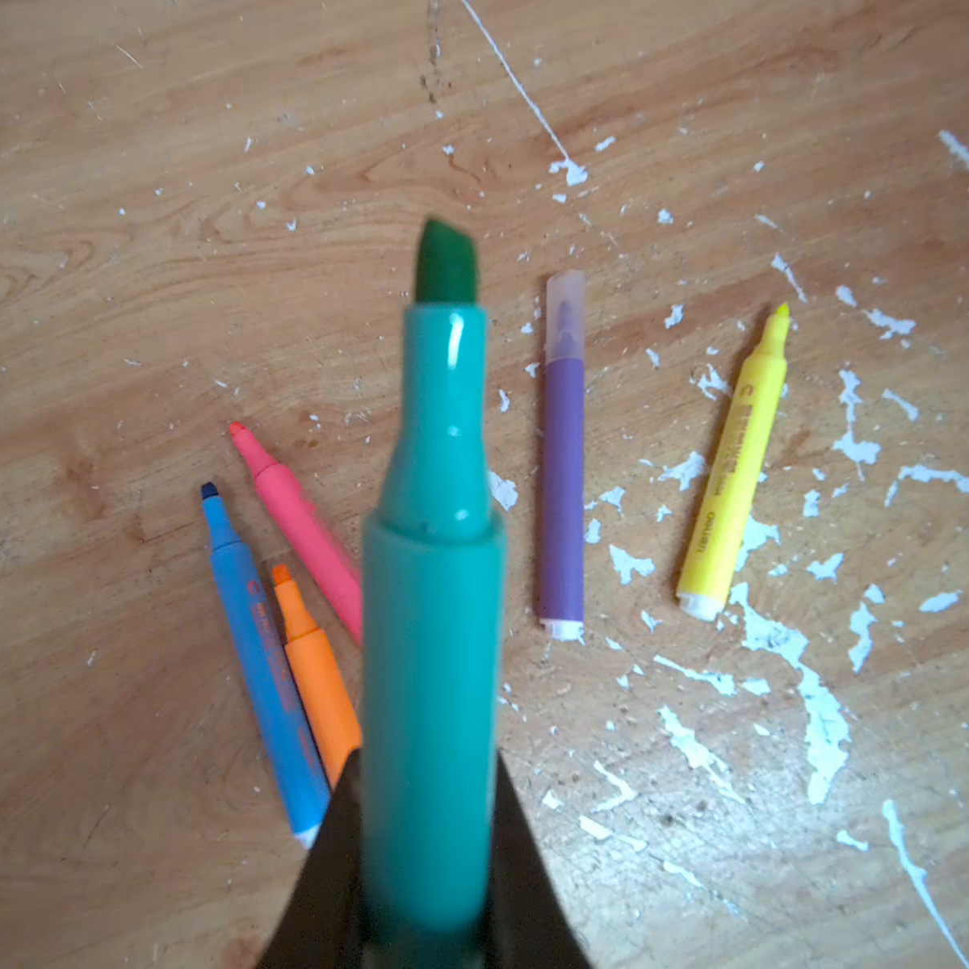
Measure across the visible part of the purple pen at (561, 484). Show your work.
Actual span ≈ 13.4 cm
Opposite edges: (560, 639), (564, 272)
Span in pixels = √((564 - 560)² + (639 - 272)²) = 367 px
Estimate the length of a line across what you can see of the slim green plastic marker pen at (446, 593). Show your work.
Actual span ≈ 1.3 cm
Opposite edges: (364, 590), (501, 596)
Span in pixels = √((501 - 364)² + (596 - 590)²) = 137 px
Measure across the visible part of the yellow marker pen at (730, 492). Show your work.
Actual span ≈ 12.3 cm
Opposite edges: (695, 615), (785, 304)
Span in pixels = √((785 - 695)² + (615 - 304)²) = 324 px
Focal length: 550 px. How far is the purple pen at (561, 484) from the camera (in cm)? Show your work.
Depth = focal length · actual span / span in pixels = 550 · 13.4 / 367 = 20.1 cm
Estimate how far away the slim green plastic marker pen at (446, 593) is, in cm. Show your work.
Depth = focal length · actual span / span in pixels = 550 · 1.3 / 137 = 5.2 cm
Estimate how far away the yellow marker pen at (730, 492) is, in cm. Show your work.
Depth = focal length · actual span / span in pixels = 550 · 12.3 / 324 = 20.9 cm
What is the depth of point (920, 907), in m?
0.179
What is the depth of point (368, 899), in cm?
6.5
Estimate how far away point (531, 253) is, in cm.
23.7
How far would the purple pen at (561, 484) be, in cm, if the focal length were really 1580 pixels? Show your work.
Depth = focal length · actual span / span in pixels = 1580 · 13.4 / 367 = 57.7 cm
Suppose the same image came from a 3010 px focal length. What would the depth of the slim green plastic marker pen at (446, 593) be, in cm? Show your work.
Depth = focal length · actual span / span in pixels = 3010 · 1.3 / 137 = 28.6 cm
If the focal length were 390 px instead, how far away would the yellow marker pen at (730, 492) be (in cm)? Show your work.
Depth = focal length · actual span / span in pixels = 390 · 12.3 / 324 = 14.8 cm
